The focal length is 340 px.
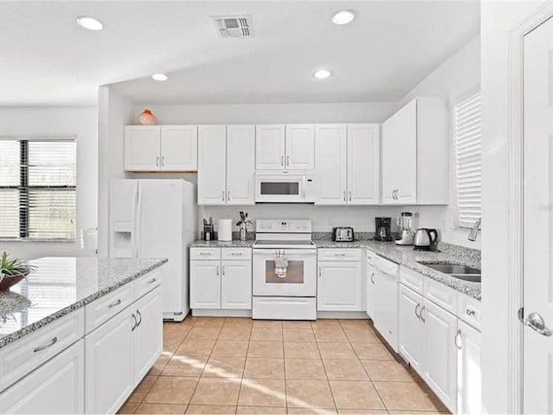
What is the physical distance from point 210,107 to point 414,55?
2606 mm

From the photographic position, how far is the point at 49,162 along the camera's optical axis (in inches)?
185

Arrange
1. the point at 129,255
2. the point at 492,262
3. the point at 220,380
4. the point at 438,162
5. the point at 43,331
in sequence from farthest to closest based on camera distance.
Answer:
the point at 129,255
the point at 438,162
the point at 220,380
the point at 492,262
the point at 43,331

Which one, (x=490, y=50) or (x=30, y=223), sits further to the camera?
(x=30, y=223)

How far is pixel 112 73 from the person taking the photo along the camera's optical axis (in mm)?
3477

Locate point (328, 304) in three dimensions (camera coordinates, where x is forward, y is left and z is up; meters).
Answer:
(3.99, -0.61, -1.13)

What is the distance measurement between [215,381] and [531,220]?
225 centimetres

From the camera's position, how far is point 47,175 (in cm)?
470

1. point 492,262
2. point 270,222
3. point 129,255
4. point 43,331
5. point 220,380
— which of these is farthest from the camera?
point 270,222

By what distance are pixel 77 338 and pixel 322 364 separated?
6.47 ft

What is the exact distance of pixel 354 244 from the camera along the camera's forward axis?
4.09 metres

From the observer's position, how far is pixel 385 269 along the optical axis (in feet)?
10.6

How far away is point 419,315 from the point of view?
8.07ft

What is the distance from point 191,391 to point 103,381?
79cm

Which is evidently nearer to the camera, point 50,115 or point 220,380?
point 220,380

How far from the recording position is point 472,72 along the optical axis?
2.81m

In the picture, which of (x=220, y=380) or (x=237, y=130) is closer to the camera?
(x=220, y=380)

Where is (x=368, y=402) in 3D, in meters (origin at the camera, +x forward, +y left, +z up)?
(2.31, -0.62, -1.31)

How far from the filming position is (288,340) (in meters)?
3.37

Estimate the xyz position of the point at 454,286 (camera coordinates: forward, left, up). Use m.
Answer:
(1.93, -0.99, -0.44)

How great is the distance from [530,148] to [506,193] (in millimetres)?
203

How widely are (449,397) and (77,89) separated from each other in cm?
467

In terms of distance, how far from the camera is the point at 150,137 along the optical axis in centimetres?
430
